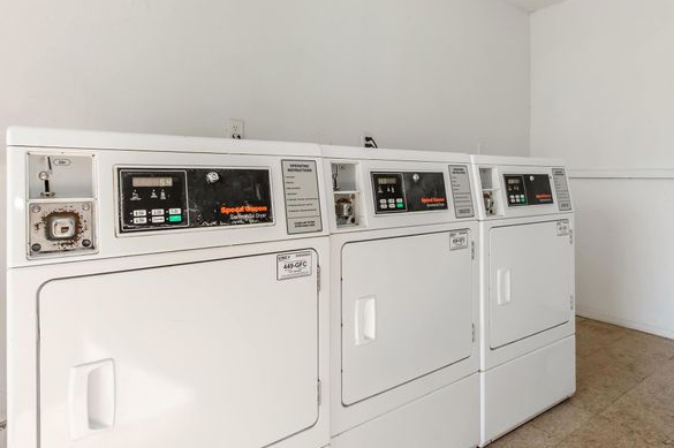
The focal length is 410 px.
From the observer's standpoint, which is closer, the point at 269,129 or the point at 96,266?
the point at 96,266

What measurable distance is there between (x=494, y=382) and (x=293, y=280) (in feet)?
3.99

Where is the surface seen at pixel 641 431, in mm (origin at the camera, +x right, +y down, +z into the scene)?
(1540, 1050, 2001)

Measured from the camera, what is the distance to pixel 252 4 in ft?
7.24

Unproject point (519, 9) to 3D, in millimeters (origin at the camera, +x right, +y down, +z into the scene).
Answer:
(1693, -1988, 3741)

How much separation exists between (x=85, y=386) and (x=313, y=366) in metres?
0.64

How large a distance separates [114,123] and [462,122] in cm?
243

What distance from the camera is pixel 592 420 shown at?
6.94ft

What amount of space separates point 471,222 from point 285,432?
1.15 metres

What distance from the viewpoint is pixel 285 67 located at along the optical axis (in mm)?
2334

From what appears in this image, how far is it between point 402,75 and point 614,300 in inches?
104

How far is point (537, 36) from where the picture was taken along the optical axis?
382 centimetres

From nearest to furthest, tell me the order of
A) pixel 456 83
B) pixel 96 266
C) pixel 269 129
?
1. pixel 96 266
2. pixel 269 129
3. pixel 456 83

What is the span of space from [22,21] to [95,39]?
0.79 ft

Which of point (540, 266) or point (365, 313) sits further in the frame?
point (540, 266)

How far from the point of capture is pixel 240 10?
217cm

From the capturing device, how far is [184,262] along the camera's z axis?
3.79ft

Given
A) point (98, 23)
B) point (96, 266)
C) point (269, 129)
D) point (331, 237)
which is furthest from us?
point (269, 129)

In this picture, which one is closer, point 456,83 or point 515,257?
point 515,257

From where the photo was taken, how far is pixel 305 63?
240 cm

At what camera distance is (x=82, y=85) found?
183 centimetres

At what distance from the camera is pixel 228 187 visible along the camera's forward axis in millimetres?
1229

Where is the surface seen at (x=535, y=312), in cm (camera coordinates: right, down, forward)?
(104, 46, 210)
